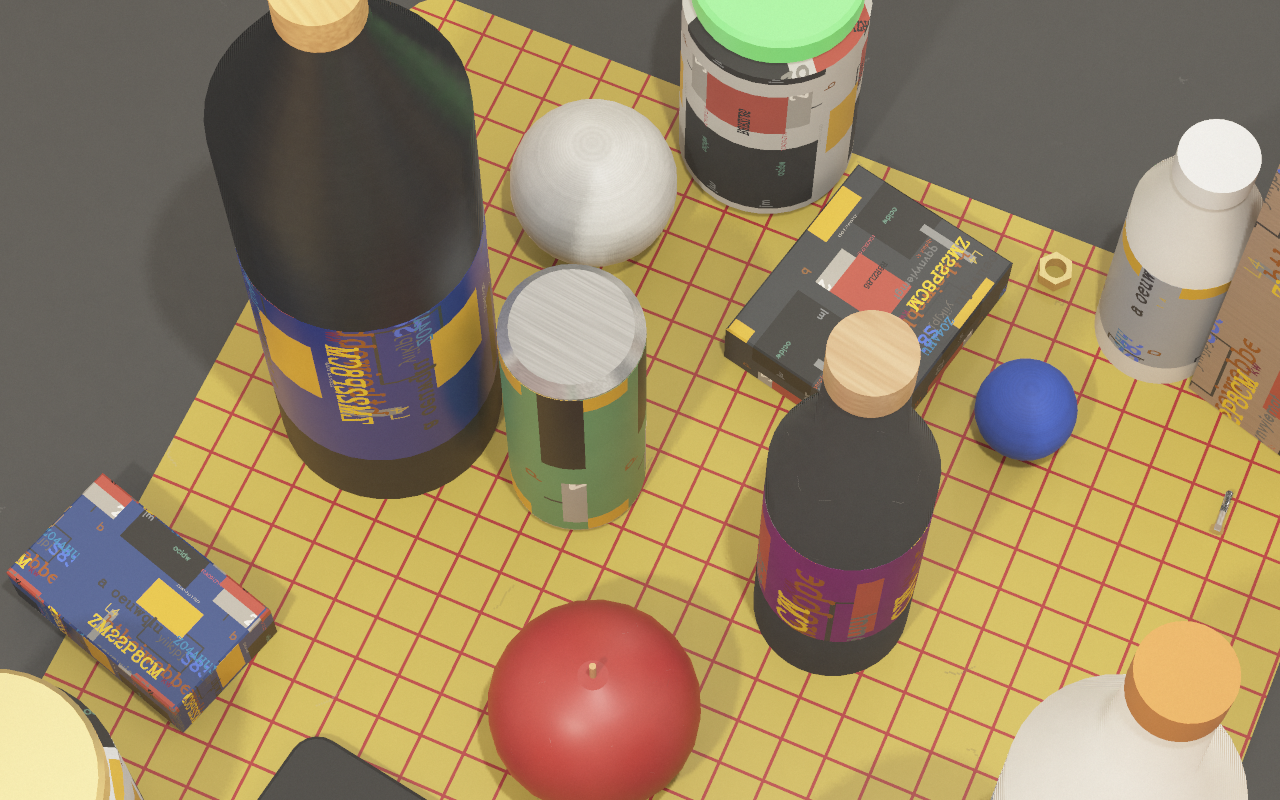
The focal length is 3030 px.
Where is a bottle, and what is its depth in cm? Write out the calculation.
Location: (847, 504)
Opposite edges: (765, 478), (933, 506)
Apparent size = √((933 - 765)² + (506 - 478)²) = 170 px
True size ≈ 5.8 cm
Distance from the camera = focal length × true size / apparent size = 3030 × 5.8 / 170 = 103.4 cm
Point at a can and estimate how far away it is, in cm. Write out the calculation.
Location: (574, 394)
Opposite edges: (503, 397), (645, 397)
Apparent size = 645 - 503 = 142 px
True size ≈ 5.1 cm
Distance from the camera = focal length × true size / apparent size = 3030 × 5.1 / 142 = 108.8 cm
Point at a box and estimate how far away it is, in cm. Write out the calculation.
Location: (142, 602)
Opposite edges: (52, 525), (233, 677)
Apparent size = √((233 - 52)² + (677 - 525)²) = 236 px
True size ≈ 9.1 cm
Distance from the camera = focal length × true size / apparent size = 3030 × 9.1 / 236 = 116.8 cm
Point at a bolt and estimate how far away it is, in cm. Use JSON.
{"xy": [1222, 514], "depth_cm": 117.9}
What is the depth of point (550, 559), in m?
1.18
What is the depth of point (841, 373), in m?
0.95
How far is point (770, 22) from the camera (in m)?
1.12
